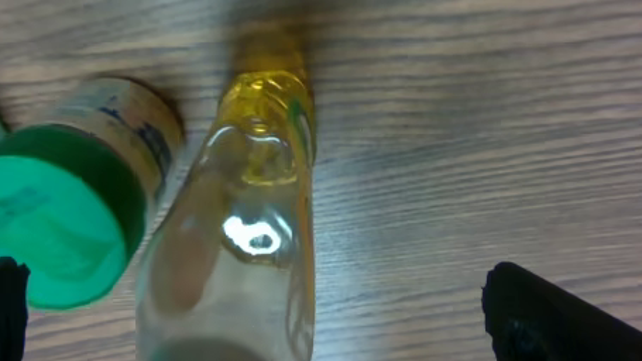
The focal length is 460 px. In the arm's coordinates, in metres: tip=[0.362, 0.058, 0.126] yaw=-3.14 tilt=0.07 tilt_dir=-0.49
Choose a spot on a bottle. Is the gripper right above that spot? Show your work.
Bottle: at (225, 289)
Going straight down, the gripper lands at: (267, 264)
Error right in the image ≈ -0.008 m
Error up in the image ≈ -0.002 m
Image right, in the arm's axes = (cos(yaw), sin(yaw)) = (cos(-3.14), sin(-3.14)) = (-1.000, -0.002)
Image up, in the arm's axes = (-sin(yaw), cos(yaw)) = (0.002, -1.000)
Move = error right * image right + error up * image up = -0.008 * (-1.000, -0.002) + (-0.002) * (0.002, -1.000) = (0.008, 0.002) m
Target = tip + move = (0.362, 0.058) + (0.008, 0.002) = (0.370, 0.060) m
Length of the move = sqrt(0.008^2 + 0.002^2) = 0.008 m
Lined up (within 0.02 m)? 0.008 < 0.02, so yes
